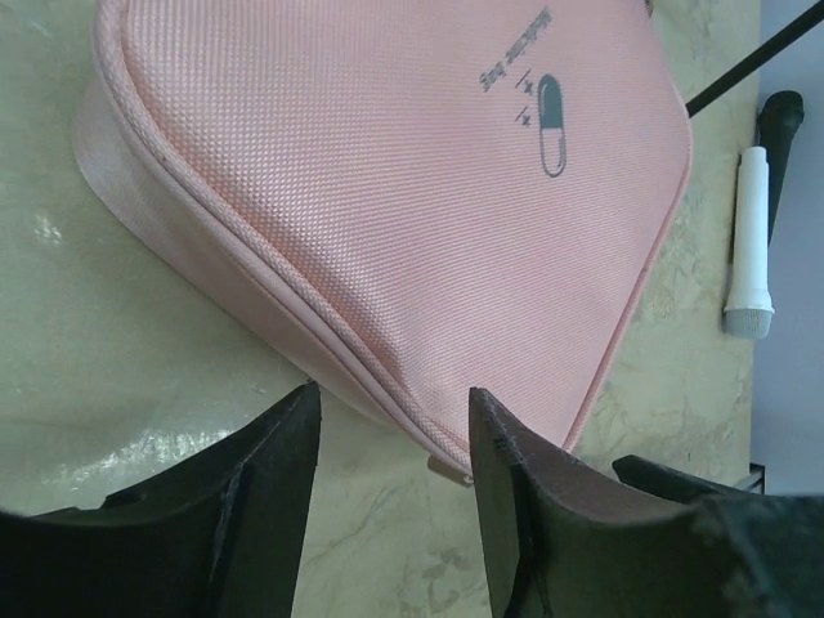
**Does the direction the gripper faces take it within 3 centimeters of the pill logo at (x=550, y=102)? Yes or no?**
no

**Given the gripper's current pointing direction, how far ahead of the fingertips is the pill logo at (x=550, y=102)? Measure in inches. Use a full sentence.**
Moving straight along its axis, the tool tip reaches the level of the pill logo at (x=550, y=102) after 4.7 inches.

